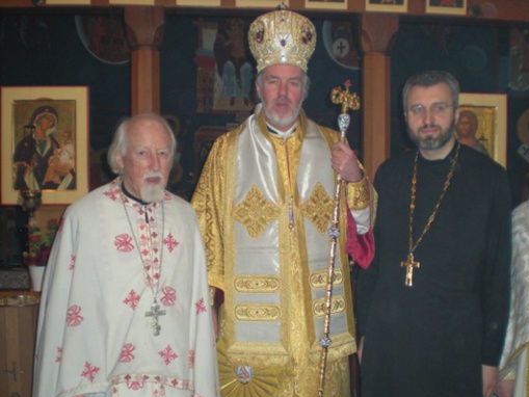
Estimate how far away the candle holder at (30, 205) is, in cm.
416.0
